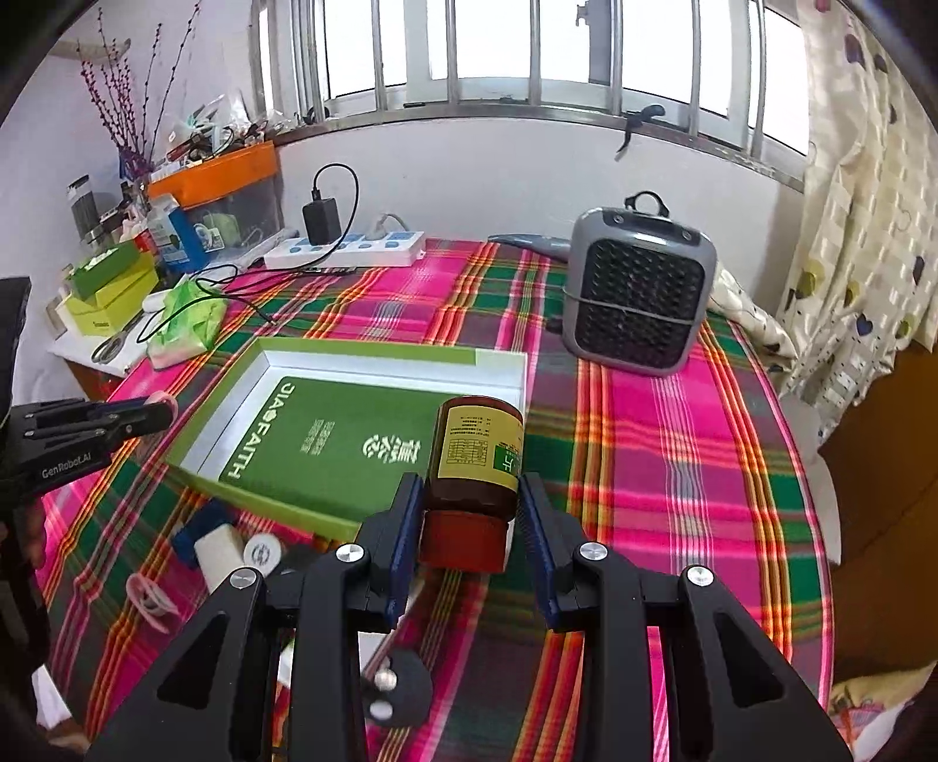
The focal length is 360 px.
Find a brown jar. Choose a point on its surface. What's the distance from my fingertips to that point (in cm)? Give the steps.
Where the fingertips would meet: at (469, 493), depth ~ 12.9 cm
Brown jar: at (470, 490), depth ~ 10.4 cm
Ahead = object depth - fingertip depth = 10.4 - 12.9 = -2.5 cm
Right of the fingertips ~ 0.0 cm
Down from the fingertips ~ -0.8 cm
Distance = sqrt(ahead**2 + right**2 + down**2) = sqrt((-2.5)**2 + 0.0**2 + (-0.8)**2) = 2.6 cm
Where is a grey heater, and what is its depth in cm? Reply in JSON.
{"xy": [639, 276], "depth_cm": 22.9}
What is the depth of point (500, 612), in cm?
16.2
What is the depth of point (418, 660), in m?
0.139
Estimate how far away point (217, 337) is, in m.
0.353
